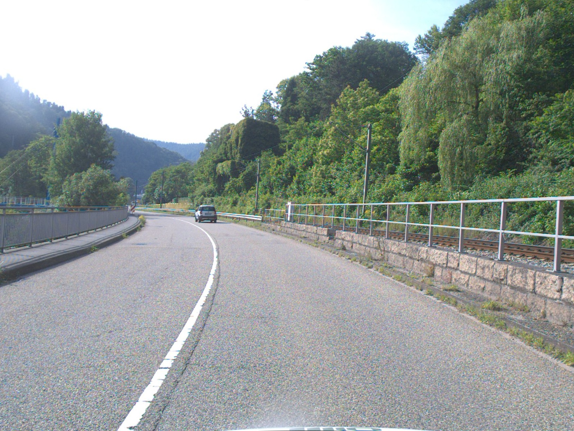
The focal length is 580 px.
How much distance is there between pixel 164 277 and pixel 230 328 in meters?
6.08

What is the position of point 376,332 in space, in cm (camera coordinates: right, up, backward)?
(116, -143, -743)

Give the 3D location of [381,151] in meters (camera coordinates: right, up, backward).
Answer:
(8.85, 5.71, -54.06)

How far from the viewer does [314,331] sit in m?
7.52

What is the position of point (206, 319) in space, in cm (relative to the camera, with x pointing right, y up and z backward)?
(-113, -140, -823)

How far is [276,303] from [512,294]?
383 centimetres

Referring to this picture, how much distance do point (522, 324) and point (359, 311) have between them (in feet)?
8.09

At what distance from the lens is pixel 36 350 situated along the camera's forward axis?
654 cm

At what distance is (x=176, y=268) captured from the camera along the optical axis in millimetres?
15249

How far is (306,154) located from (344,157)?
11.4m

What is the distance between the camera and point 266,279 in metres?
13.0

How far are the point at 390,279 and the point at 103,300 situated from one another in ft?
20.5

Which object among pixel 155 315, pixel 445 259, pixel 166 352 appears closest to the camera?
pixel 166 352

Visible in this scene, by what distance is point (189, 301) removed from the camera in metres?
9.93

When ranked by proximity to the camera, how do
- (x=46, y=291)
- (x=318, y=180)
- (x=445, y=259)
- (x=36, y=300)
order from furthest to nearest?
1. (x=318, y=180)
2. (x=445, y=259)
3. (x=46, y=291)
4. (x=36, y=300)

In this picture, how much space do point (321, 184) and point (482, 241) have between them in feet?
140

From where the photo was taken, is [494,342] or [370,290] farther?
[370,290]

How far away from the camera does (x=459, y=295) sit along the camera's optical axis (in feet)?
32.6

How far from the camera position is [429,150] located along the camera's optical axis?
42108mm

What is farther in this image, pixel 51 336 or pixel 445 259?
pixel 445 259

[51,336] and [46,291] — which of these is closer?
[51,336]

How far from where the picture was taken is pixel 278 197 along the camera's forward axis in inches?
2824

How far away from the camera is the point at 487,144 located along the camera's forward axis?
35.6 m
